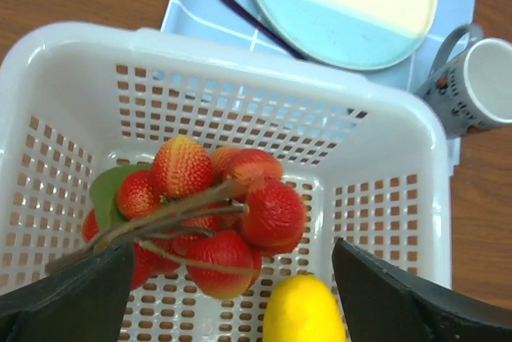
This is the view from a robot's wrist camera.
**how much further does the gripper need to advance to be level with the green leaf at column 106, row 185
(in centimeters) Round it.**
around 7 cm

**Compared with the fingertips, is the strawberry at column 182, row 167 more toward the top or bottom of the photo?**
top

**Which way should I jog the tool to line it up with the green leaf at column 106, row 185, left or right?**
left

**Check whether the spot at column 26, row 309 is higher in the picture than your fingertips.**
no

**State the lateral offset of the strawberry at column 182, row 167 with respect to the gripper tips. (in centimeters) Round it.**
3 cm left

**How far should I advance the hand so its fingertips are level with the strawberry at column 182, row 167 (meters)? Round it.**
around 0.06 m

